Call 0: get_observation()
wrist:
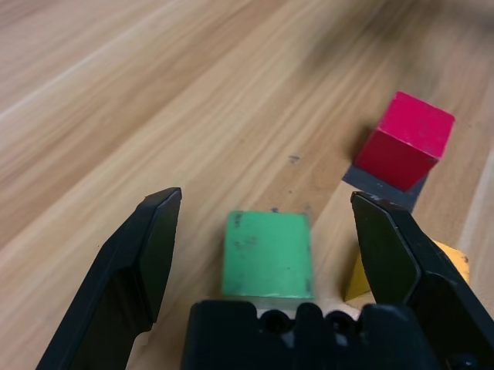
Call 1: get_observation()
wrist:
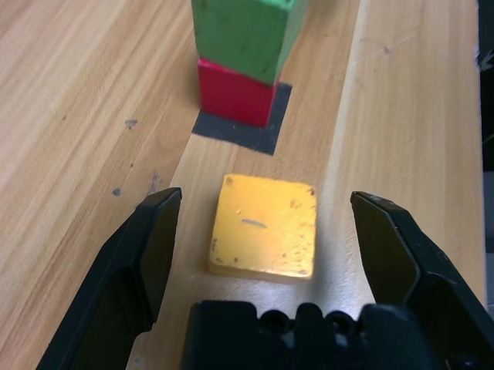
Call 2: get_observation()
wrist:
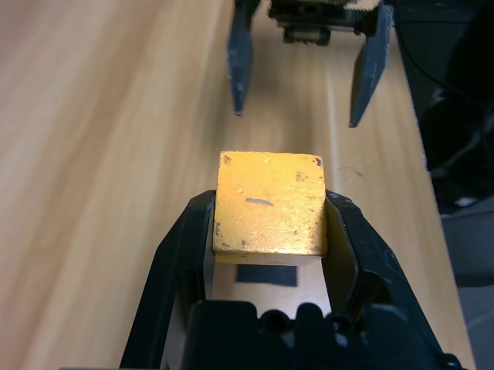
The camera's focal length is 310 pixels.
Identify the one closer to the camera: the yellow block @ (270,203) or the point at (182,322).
the point at (182,322)

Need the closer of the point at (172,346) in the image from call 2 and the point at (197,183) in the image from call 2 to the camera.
the point at (172,346) in the image from call 2

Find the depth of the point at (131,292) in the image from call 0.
about 7.9 centimeters

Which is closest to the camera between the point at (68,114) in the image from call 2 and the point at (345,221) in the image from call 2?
the point at (345,221) in the image from call 2

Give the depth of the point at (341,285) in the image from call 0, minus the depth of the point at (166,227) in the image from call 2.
-8.8 centimeters

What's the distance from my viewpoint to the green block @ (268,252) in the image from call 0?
about 13.5 centimeters

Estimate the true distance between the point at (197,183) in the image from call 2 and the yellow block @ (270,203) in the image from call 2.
about 17.9 centimeters

